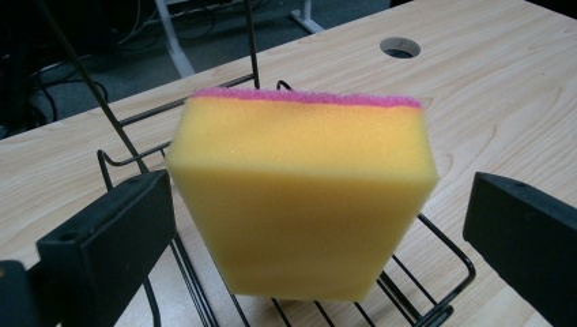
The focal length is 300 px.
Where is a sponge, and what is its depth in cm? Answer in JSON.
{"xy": [304, 172], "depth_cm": 7.4}
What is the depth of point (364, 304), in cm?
18.5
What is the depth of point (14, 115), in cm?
111.2
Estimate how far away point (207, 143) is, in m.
0.076
